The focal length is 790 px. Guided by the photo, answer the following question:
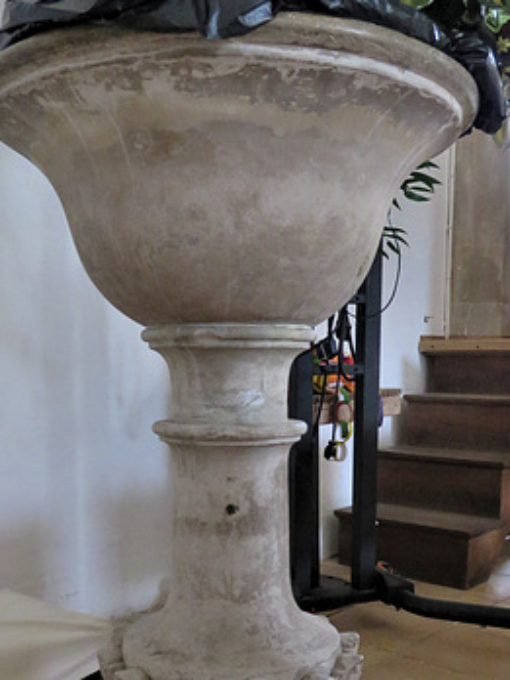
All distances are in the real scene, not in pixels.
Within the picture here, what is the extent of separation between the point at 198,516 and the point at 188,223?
0.34m

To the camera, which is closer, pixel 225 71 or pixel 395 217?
pixel 225 71

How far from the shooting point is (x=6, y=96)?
2.81 feet

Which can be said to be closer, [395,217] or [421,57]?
[421,57]

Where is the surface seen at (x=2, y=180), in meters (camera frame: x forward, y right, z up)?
(1.75, -0.54, 0.34)

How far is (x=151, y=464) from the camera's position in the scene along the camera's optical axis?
2.02m

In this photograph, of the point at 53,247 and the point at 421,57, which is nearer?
the point at 421,57

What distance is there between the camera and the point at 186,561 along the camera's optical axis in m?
0.94

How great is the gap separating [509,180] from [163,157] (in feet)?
10.4

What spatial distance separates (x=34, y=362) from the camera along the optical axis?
5.83 ft

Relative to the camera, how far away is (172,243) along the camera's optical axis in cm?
84

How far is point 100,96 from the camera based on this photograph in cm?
80

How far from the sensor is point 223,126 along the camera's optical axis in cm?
80

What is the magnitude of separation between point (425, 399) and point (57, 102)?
2.51 meters

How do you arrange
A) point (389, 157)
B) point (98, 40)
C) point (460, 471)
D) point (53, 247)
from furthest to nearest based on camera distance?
point (460, 471) > point (53, 247) > point (389, 157) > point (98, 40)

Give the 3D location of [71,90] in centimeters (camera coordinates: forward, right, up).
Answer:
(81, -18, 24)

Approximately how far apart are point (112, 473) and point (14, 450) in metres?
0.28

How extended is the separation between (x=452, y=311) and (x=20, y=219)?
230 centimetres

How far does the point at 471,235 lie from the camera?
11.8 feet

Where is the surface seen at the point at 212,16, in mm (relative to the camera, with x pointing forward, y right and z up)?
(701, -36, 265)

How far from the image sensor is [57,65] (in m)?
0.79

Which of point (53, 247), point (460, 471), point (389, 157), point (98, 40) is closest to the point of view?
point (98, 40)

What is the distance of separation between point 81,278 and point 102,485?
0.50 meters
